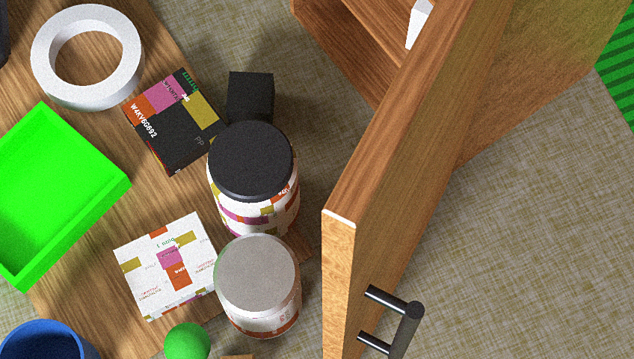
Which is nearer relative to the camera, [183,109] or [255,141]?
[255,141]

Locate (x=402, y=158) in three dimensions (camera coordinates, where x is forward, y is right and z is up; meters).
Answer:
(0.388, 0.035, 0.008)

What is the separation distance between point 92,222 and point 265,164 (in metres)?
0.217

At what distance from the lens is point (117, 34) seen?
3.210 ft

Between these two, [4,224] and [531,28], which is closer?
[531,28]

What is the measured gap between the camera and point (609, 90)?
1.974 meters

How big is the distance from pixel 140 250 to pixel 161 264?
0.083 feet

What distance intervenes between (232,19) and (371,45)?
0.500 ft

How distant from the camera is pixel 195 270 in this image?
2.905ft

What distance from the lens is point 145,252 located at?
0.892 meters

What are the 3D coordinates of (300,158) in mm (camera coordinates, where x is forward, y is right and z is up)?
(956, -16, 22)

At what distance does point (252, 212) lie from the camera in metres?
0.827

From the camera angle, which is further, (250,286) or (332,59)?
(332,59)

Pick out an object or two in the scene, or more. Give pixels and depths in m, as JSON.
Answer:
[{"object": "box", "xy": [169, 266], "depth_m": 0.887}, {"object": "cube", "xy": [250, 96], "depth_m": 0.928}]

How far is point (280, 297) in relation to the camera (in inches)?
31.23

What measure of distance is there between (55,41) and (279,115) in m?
0.244

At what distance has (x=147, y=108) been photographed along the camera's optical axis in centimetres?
94.3

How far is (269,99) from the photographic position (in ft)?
3.042
